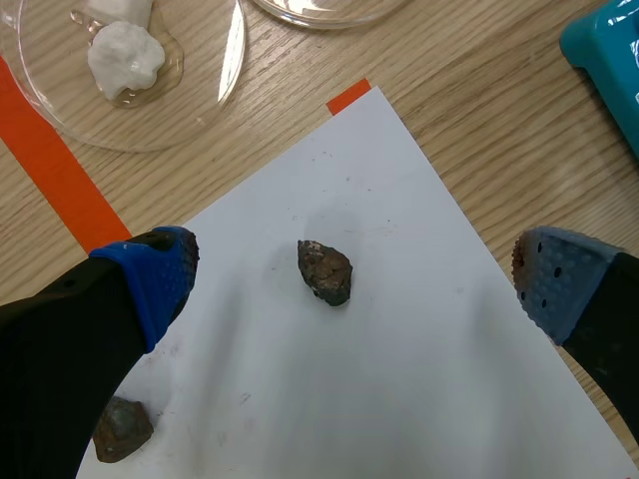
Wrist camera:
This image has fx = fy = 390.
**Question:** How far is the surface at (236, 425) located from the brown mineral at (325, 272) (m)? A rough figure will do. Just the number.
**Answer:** 0.08

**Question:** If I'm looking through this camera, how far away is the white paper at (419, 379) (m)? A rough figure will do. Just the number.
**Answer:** 0.16

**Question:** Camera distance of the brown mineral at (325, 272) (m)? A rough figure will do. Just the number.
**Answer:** 0.14

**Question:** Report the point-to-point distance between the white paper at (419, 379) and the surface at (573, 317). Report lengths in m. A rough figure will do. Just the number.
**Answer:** 0.09

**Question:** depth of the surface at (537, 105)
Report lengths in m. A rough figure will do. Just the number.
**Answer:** 0.16

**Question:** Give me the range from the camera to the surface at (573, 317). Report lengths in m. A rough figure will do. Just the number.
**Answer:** 0.08

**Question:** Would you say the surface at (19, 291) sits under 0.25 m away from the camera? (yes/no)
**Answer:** yes

